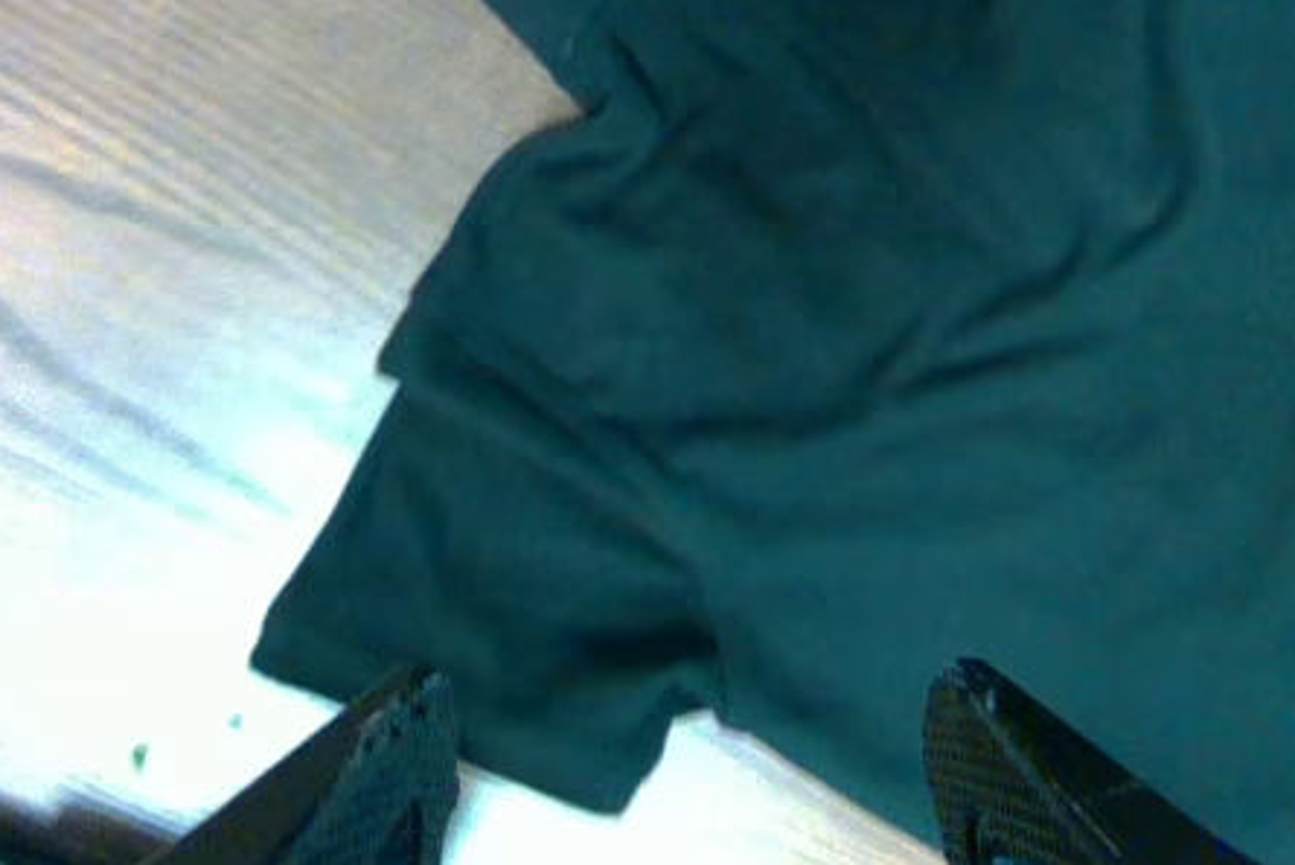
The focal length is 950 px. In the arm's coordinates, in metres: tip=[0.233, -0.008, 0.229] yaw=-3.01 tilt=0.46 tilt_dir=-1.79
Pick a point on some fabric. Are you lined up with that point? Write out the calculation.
Fabric: at (1019, 330)
Going straight down, the gripper lands at: (575, 455)
Error right in the picture ≈ 0.165 m
Error up in the picture ≈ 0.046 m
Picture right, in the arm's axes = (cos(yaw), sin(yaw)) = (cos(-3.01), sin(-3.01)) = (-0.991, -0.131)
Picture up, in the arm's axes = (-sin(yaw), cos(yaw)) = (0.131, -0.991)
Move = error right · picture right + error up · picture up = 0.165 · (-0.991, -0.131) + 0.046 · (0.131, -0.991) = (-0.157, -0.067) m
New position = tip + move = (0.233, -0.008) + (-0.157, -0.067) = (0.076, -0.075) m
Length of the move = √((-0.157)² + (-0.067)²) = 0.171 m
Lined up (within 0.02 m)? 0.171 ≥ 0.02, so no
